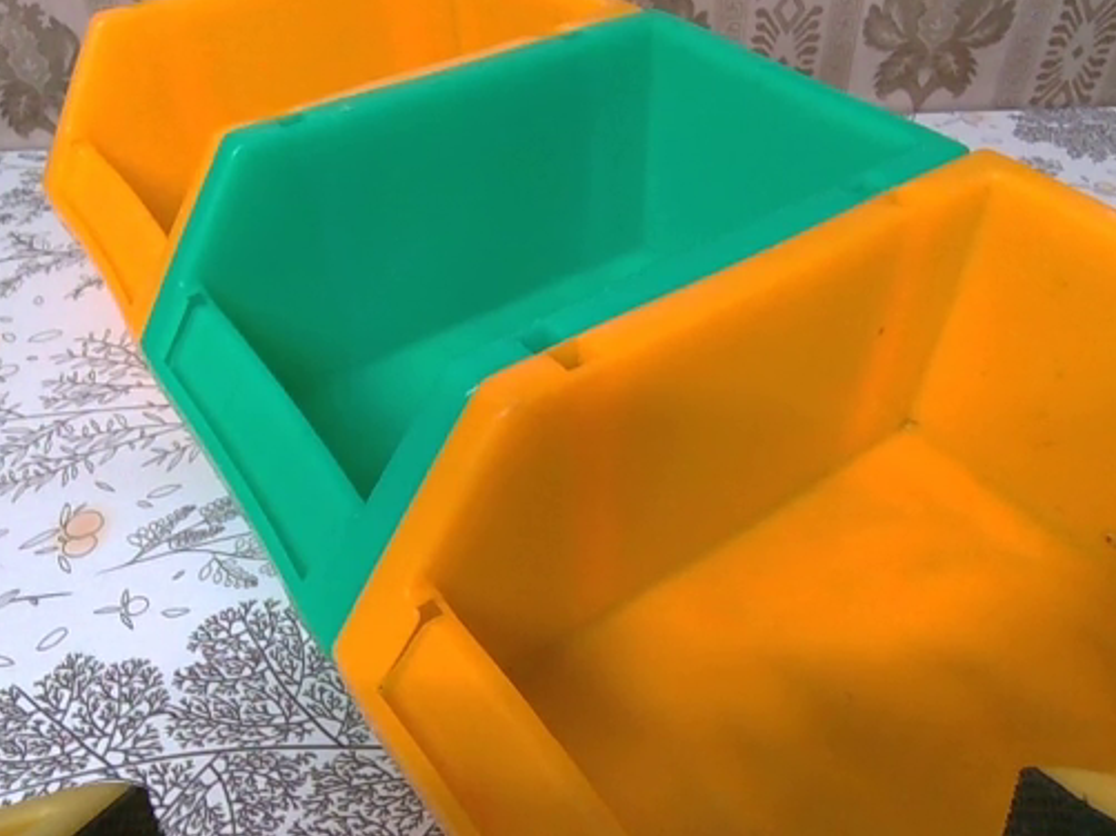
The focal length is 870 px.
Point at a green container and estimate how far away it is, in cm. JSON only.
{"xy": [387, 243], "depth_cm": 24.7}
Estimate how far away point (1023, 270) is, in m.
0.197
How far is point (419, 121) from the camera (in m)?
0.231
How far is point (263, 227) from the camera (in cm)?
22.3
